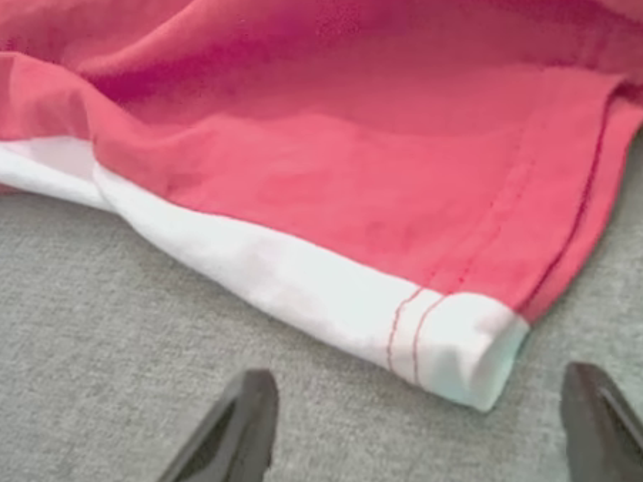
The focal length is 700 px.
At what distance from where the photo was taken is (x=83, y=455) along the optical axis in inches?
5.39

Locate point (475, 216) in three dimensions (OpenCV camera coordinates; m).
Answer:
(0.030, -0.005, 0.135)

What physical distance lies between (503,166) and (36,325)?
11.1 cm

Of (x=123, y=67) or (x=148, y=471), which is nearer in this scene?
(x=148, y=471)

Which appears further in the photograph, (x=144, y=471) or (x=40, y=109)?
(x=40, y=109)

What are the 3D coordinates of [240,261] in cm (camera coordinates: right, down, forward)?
(-1.6, 0.4, 14.4)

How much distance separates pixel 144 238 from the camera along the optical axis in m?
0.165

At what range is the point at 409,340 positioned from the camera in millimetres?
115

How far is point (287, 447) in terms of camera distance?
12.0cm

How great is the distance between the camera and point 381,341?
0.392 feet

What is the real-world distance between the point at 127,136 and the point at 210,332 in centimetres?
5.5

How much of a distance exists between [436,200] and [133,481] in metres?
0.078

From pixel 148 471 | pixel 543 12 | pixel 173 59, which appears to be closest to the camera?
pixel 148 471

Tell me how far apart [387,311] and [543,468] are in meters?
0.038

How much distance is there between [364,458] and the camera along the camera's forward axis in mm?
114

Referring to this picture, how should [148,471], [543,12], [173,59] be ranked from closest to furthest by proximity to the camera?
[148,471]
[543,12]
[173,59]

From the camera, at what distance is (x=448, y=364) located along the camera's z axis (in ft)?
0.364

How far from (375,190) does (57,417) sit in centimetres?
8.0

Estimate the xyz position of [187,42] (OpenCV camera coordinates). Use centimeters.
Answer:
(-3.4, -5.0, 19.2)

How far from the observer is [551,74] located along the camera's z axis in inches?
5.96

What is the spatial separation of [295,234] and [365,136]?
32mm

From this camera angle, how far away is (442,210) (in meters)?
0.139

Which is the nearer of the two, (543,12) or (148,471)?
(148,471)
